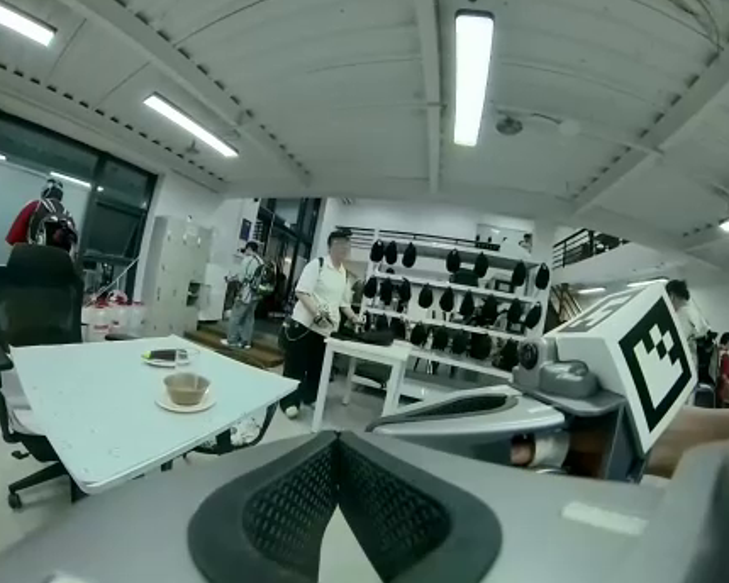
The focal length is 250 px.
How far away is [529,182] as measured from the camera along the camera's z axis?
2783 millimetres

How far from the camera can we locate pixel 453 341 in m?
2.613

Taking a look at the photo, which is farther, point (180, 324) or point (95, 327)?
point (180, 324)

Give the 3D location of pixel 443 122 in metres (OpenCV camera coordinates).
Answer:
(0.757, -1.569, 2.152)

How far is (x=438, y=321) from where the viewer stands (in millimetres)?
2682

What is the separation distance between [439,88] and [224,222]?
167.77 inches

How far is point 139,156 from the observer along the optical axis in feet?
8.449

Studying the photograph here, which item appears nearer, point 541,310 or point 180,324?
point 541,310

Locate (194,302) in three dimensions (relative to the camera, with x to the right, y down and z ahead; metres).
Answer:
(-2.758, 0.151, 3.618)

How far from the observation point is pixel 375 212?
20.852 feet

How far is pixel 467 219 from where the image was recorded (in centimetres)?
603.2

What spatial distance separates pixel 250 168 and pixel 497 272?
3.779 m

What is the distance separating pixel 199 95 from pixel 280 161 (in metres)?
1.372

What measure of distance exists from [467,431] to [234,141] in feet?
12.342

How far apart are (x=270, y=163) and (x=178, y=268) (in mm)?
2073

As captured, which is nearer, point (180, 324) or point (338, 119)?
point (338, 119)

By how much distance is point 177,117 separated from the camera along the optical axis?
1.756m

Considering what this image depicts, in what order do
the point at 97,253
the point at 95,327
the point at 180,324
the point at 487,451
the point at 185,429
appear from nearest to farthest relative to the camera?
1. the point at 487,451
2. the point at 185,429
3. the point at 95,327
4. the point at 97,253
5. the point at 180,324

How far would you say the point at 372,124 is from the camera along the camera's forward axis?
2.411m

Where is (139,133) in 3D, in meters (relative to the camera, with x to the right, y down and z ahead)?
(-2.963, -2.250, 2.417)

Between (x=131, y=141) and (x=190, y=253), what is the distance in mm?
1856

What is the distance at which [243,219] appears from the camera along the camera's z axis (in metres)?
4.738

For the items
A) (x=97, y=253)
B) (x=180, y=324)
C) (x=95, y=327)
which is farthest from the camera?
(x=180, y=324)
